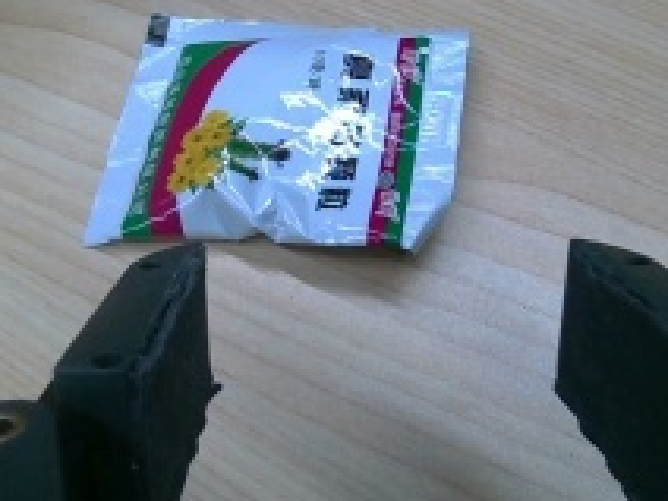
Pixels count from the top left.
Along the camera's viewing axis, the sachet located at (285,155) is 6 in out.
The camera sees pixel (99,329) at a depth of 3 in.
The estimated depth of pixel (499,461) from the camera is 5 in.
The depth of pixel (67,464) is 3 in.
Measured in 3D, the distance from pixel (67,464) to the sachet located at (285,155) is 4 in.
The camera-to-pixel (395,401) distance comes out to 5 in.
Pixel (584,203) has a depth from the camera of 6 in.
